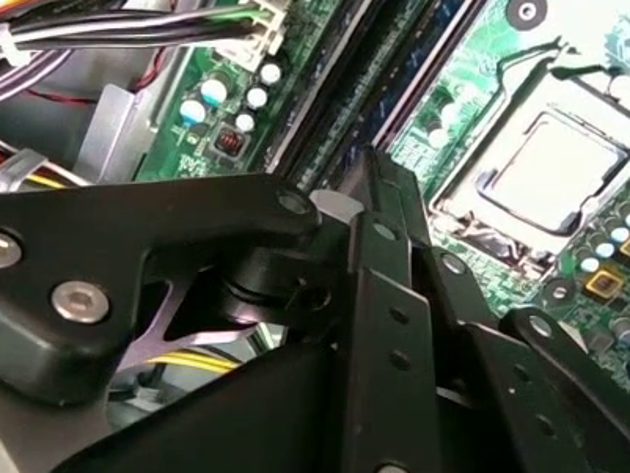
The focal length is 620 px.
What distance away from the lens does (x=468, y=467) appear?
8.0 cm

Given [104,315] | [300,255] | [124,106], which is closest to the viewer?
[104,315]

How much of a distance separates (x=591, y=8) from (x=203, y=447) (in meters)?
0.169

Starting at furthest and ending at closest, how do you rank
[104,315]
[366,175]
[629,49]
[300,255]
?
[629,49] > [366,175] > [300,255] > [104,315]

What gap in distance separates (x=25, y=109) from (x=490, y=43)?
0.160 meters

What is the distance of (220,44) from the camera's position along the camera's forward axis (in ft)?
0.514

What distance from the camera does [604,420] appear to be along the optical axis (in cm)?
10.0

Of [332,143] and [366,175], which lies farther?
[332,143]

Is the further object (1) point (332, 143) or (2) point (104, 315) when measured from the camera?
(1) point (332, 143)

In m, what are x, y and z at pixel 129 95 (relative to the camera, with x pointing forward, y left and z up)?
(0.206, 0.061, 0.047)

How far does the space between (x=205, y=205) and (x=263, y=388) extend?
0.117ft

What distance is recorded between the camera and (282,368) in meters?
0.083

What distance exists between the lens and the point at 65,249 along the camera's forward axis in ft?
0.260

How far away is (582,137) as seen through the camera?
193 mm

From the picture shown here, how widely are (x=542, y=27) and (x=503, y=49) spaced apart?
0.013 metres

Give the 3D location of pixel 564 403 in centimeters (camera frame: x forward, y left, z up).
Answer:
(10.5, -4.3, -2.8)

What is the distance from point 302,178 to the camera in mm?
213

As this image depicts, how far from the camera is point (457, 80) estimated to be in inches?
7.54

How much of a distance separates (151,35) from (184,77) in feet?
0.184

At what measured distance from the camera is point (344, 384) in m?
0.076

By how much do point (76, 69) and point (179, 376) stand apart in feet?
0.459

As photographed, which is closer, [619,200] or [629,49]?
[629,49]

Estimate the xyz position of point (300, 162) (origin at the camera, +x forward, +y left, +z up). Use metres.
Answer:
(0.205, 0.005, 0.024)
